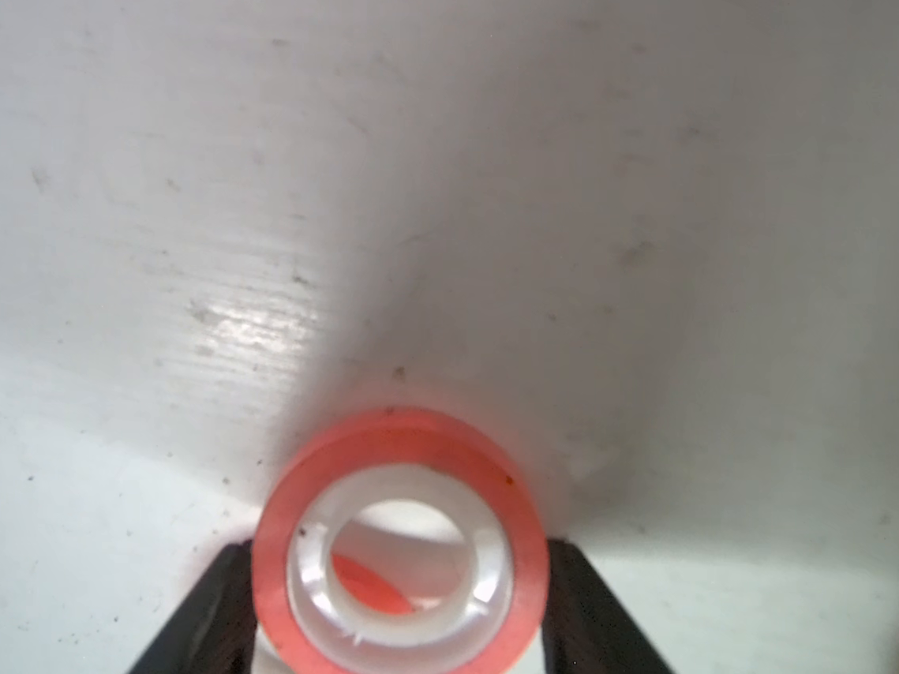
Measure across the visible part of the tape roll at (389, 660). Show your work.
Actual span: about 5.0 cm
Opposite edges: (252, 558), (548, 558)
Apparent span = 548 - 252 = 296 px
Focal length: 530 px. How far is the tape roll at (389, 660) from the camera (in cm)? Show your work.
Distance = focal length * actual span / apparent span = 530 * 5.0 / 296 = 9.0 cm
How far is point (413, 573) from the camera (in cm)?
10.5
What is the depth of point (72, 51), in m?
0.076
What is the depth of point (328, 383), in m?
0.094
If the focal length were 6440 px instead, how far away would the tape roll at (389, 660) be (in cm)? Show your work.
Distance = focal length * actual span / apparent span = 6440 * 5.0 / 296 = 108.8 cm
